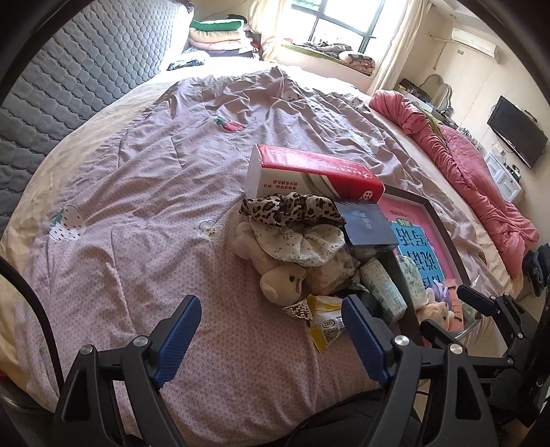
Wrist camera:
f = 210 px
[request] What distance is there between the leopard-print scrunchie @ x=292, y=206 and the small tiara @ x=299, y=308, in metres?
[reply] 0.092
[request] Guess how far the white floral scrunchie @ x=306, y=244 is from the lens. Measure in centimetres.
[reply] 18.5
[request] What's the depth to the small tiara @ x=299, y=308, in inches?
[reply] 7.2
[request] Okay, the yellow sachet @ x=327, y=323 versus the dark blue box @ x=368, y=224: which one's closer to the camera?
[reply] yellow sachet
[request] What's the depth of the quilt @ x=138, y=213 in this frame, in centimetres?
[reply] 23.1
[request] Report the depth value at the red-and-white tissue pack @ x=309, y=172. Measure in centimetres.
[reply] 22.9
